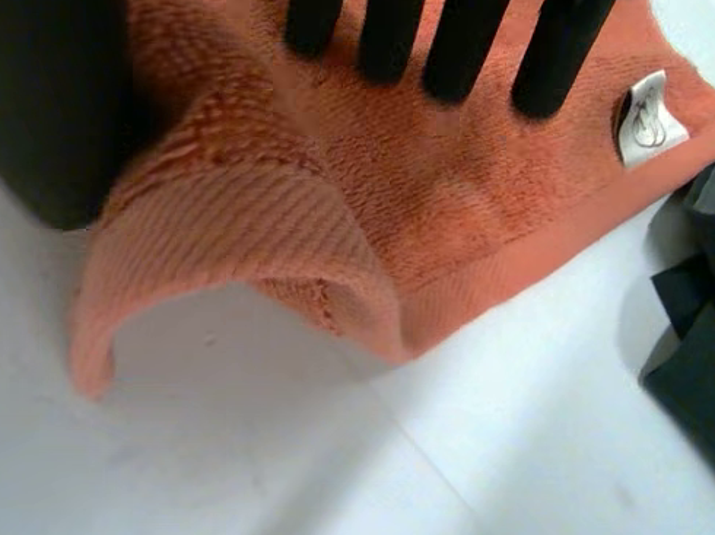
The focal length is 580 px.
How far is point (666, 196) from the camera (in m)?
0.233
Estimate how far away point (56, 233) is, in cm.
12.7
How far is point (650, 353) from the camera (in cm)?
18.9
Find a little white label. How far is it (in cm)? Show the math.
Pixel: (648, 121)
Edge pixels: (631, 87), (657, 155)
Size in pixels = sqrt((657 - 631)^2 + (155 - 87)^2) = 73 px
Actual size: about 2.9 cm
Depth = focal length * actual size / size in pixels = 580 * 2.9 / 73 = 23.0 cm
